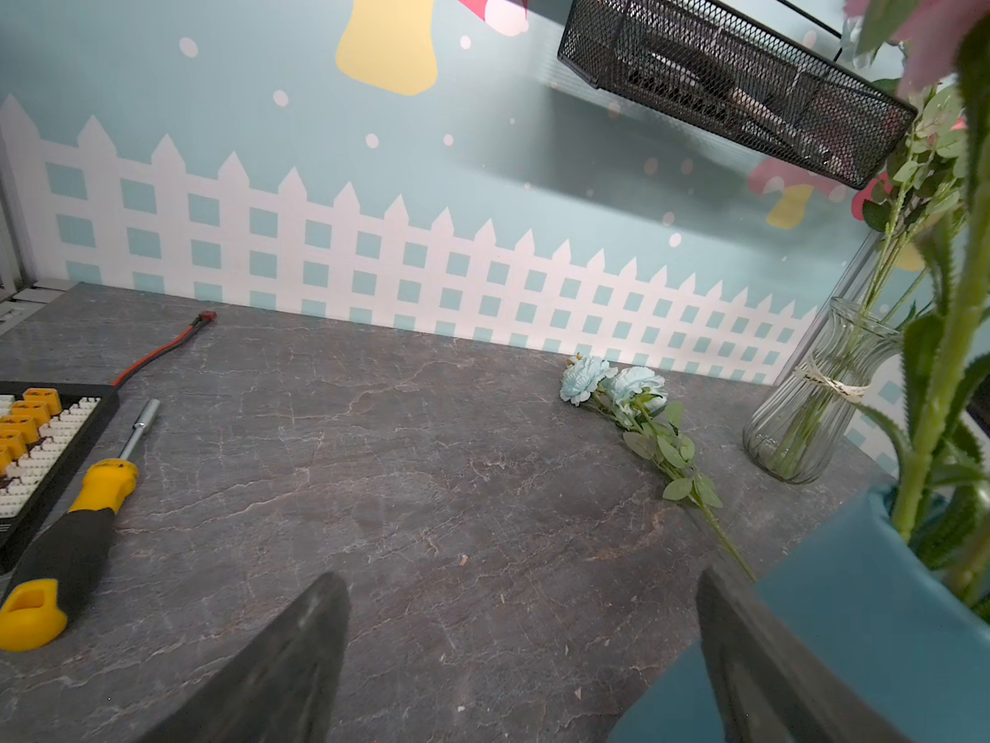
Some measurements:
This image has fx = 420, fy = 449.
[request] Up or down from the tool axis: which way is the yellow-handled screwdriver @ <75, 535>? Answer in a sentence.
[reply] To aim directly at the yellow-handled screwdriver @ <75, 535>, the end effector must shift, in its own frame, down.
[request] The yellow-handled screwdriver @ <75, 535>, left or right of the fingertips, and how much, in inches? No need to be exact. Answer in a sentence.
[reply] The side-to-side move that centers the gripper on the yellow-handled screwdriver @ <75, 535> is 10 in left.
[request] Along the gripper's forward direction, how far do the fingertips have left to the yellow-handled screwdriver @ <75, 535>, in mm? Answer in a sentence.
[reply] The along-axis distance from the fingertips to the yellow-handled screwdriver @ <75, 535> works out to 102 mm.
